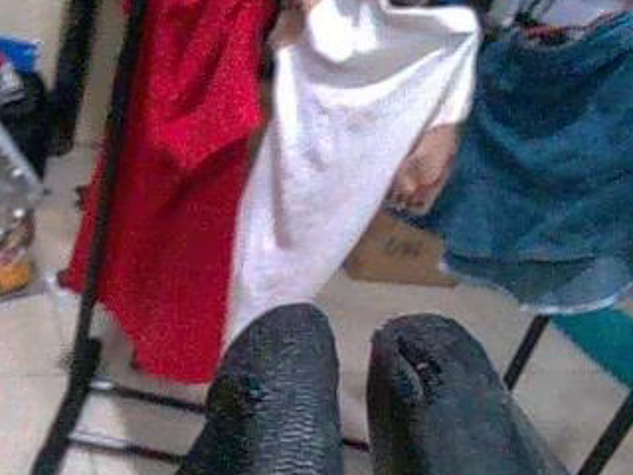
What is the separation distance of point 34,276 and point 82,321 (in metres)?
0.410

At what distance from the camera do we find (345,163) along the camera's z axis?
1.025 meters

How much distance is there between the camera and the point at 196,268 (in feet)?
3.396

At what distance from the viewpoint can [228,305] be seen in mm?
1048

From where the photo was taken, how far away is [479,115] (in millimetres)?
1132

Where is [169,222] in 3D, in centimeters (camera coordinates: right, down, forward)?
(-18.9, -1.8, 103.6)

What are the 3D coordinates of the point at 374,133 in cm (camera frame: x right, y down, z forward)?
(7.1, -12.4, 99.5)

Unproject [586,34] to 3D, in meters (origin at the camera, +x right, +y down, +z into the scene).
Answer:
(0.332, -0.247, 1.020)

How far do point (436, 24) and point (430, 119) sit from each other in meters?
0.106

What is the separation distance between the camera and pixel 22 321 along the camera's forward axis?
54.50 inches

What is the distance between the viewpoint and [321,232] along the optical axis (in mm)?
1060

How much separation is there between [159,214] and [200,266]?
86 millimetres

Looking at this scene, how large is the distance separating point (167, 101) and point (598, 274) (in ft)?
1.937

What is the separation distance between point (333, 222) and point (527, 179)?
27.3 centimetres

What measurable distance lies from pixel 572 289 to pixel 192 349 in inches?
20.21

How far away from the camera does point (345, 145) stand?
1.024 meters

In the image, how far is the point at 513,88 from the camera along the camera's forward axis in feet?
3.595

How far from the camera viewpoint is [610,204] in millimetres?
1036
